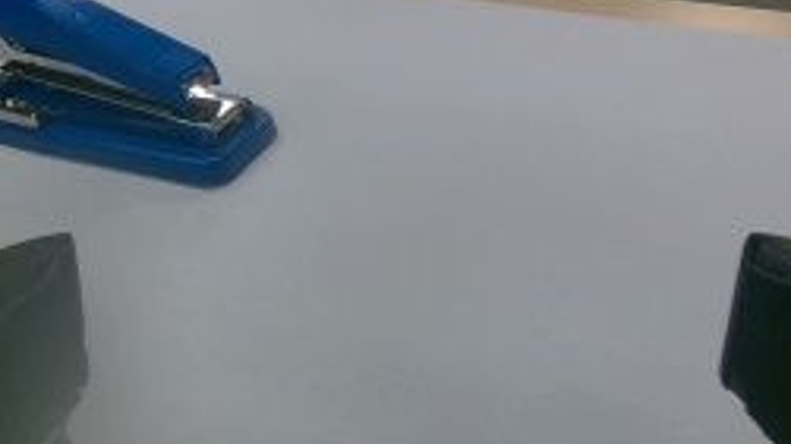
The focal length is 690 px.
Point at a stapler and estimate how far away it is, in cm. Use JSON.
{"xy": [102, 96], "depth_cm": 27.1}
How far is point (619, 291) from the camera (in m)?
0.204
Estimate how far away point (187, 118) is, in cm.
26.0
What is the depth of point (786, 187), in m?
0.240
